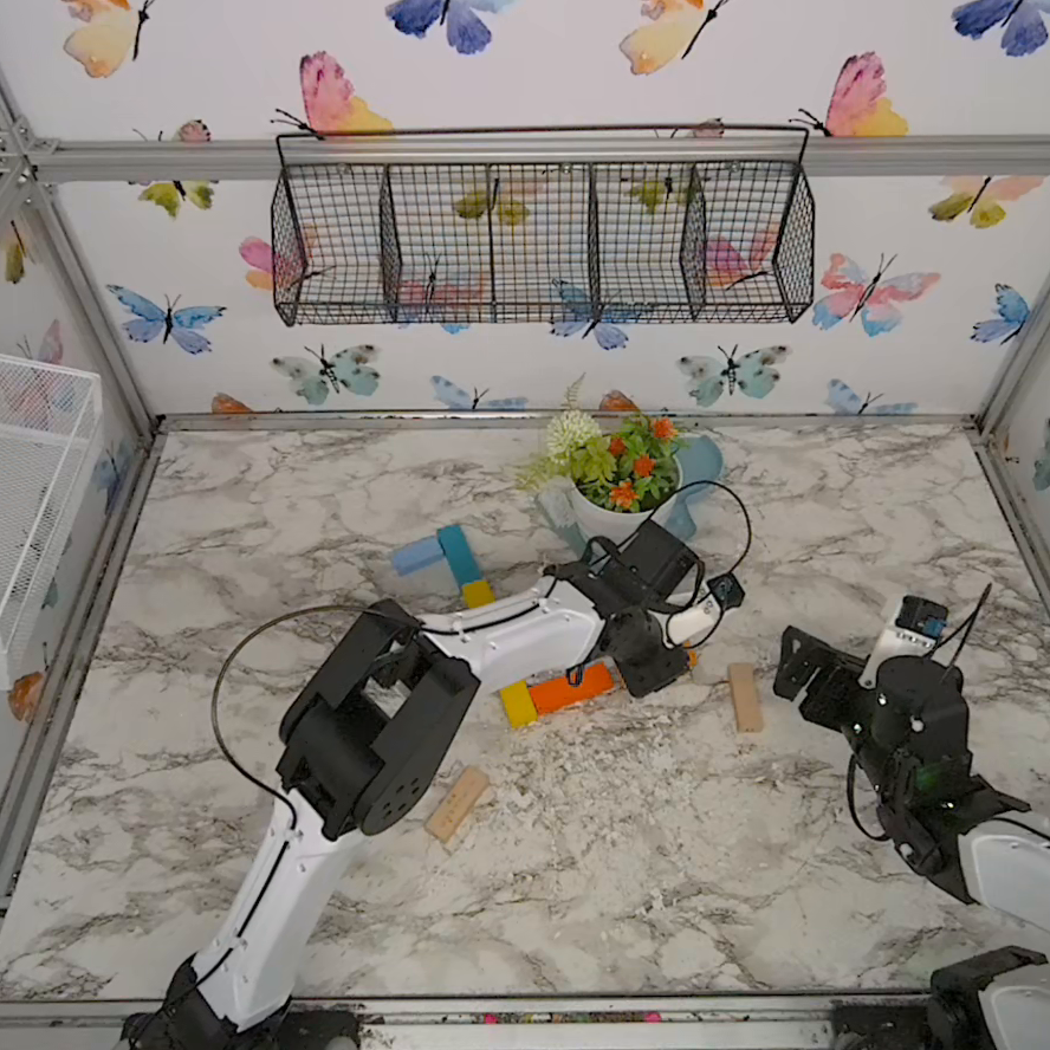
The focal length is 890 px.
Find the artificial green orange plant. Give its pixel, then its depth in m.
(634, 466), 0.984 m
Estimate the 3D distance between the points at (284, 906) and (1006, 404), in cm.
110.9
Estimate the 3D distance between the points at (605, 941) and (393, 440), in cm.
69.2
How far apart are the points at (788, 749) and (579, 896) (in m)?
0.268
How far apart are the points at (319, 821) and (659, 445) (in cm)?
54.3
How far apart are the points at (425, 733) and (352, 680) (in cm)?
6.5
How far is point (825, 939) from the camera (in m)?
0.822
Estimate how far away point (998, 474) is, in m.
1.242
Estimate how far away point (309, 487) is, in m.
1.172
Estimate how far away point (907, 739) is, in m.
0.686
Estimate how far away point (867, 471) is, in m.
1.183
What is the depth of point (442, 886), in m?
0.853
